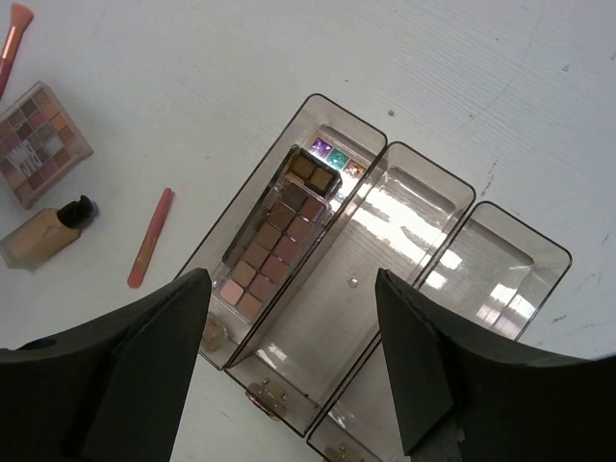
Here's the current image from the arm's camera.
Would the small multicolour palette located at (43, 144) remain out ahead of the end effector after it moves 10 cm forward?
=> yes
How much lateral travel brings the tool tip in line with the small multicolour palette located at (43, 144)?
=> 28.7 cm to the left
